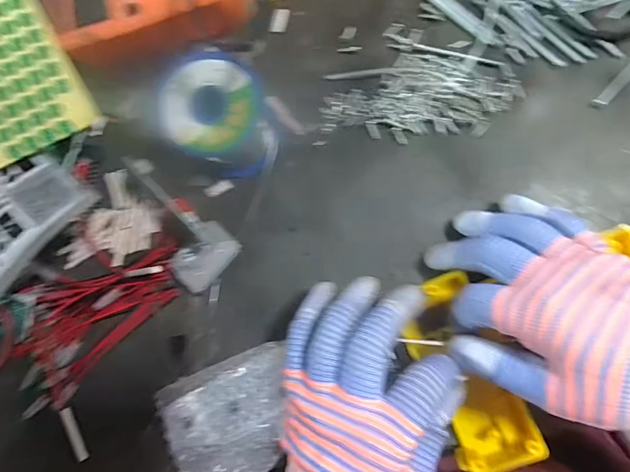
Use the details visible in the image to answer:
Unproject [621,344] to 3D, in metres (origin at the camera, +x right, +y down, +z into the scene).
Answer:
(0.139, 0.049, 0.184)

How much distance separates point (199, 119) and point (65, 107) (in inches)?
3.98

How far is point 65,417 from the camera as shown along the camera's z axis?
303 millimetres

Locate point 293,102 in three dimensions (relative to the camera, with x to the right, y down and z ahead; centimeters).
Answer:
(-1.6, -10.1, 31.8)

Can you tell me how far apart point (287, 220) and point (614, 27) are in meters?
0.275

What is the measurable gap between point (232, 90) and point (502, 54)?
0.198 metres

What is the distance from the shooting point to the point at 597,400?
0.189 metres

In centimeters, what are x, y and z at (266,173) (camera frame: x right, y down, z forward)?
(-3.6, -4.7, 31.5)

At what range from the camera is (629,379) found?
181mm

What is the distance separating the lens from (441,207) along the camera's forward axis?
0.292 m

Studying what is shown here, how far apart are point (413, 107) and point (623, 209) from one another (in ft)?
0.528

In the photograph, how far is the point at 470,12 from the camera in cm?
30.8

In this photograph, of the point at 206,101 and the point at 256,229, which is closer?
the point at 206,101

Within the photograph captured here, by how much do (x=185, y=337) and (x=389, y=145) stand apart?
0.206 m

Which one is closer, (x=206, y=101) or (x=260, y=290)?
(x=206, y=101)

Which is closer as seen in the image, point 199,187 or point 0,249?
point 0,249

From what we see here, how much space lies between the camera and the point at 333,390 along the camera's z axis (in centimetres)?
22.5

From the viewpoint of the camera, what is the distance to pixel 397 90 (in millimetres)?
307

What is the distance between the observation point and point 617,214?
0.917 feet

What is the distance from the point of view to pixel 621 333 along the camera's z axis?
0.611 ft

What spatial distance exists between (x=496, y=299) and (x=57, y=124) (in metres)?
0.299
